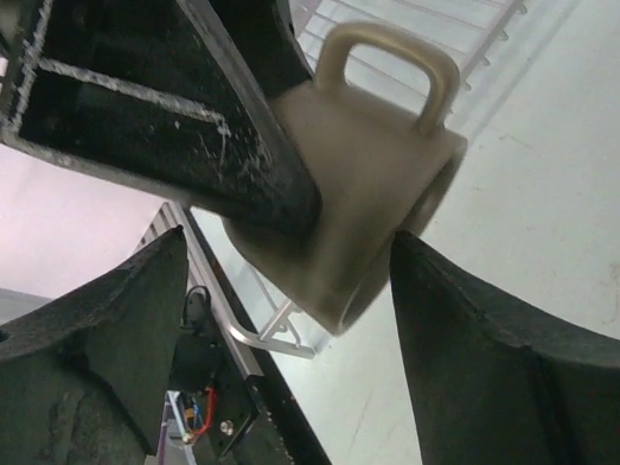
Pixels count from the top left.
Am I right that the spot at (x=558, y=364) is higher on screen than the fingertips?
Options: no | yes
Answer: no
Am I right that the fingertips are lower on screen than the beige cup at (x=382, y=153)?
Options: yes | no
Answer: yes
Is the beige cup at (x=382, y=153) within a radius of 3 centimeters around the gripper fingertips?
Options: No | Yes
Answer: No
